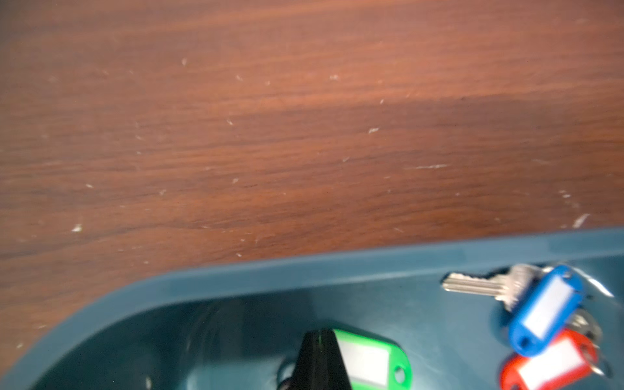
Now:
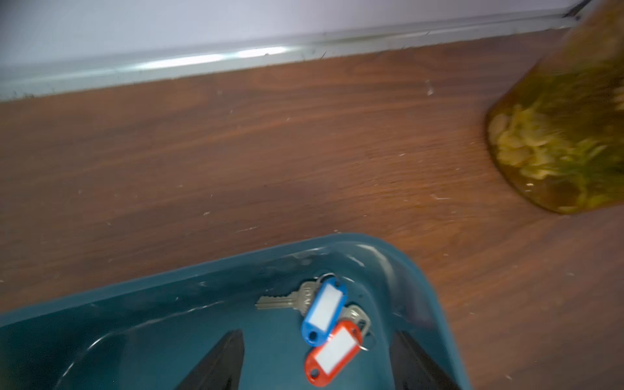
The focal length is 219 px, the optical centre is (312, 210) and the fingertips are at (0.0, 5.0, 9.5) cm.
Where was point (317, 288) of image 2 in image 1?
[536, 276]
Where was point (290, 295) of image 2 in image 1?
[494, 279]
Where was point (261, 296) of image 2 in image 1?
[452, 273]
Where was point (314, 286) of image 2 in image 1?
[531, 272]
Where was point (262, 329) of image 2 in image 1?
[447, 318]
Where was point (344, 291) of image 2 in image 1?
[577, 289]
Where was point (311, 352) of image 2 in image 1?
[514, 361]
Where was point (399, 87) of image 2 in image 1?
out of view
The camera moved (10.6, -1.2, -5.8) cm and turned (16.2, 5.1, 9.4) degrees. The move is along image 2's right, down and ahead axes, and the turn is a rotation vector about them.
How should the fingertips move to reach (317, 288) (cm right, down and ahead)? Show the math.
Same point in image 1: (536, 276)
Lens distortion: small
With the camera's turn undone = (536, 276) rotated by (-16.2, -5.1, -9.4) degrees = (532, 303)
Disparity in x = 532 - 317 = 215 px
Pixels from centre = 532 - 312 = 220 px
Depth = (focal length * move right - pixels from centre * move ahead) / disparity = (219 * 10.6 - 220 * (-5.8)) / 215 = (2321.4 - (-1276)) / 215 = 3597.4 / 215 = 16.7 cm
Right of the camera: about 0.4 cm
Down from the camera: about 5.5 cm
From the fingertips = (right, down, depth) - fingertips = (0.4, 5.5, 16.7) - (0.0, 5.0, 9.5) = (0.4, 0.5, 7.2) cm
Between the fingers? no
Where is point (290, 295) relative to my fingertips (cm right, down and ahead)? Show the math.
Same point in image 1: (494, 279)
Lens distortion: small
With the camera's turn undone = (494, 279) rotated by (-16.2, -5.1, -9.4) degrees = (496, 315)
Disparity in x = 496 - 290 = 206 px
Pixels from centre = 496 - 312 = 184 px
Depth = (focal length * move right - pixels from centre * move ahead) / disparity = (219 * 10.6 - 184 * (-5.8)) / 206 = (2321.4 - (-1067.2)) / 206 = 3388.6 / 206 = 16.4 cm
Right of the camera: about -1.7 cm
Down from the camera: about 6.0 cm
From the fingertips = (right, down, depth) - fingertips = (-1.7, 6.0, 16.4) - (0.0, 5.0, 9.5) = (-1.7, 1.0, 6.9) cm
Between the fingers? no
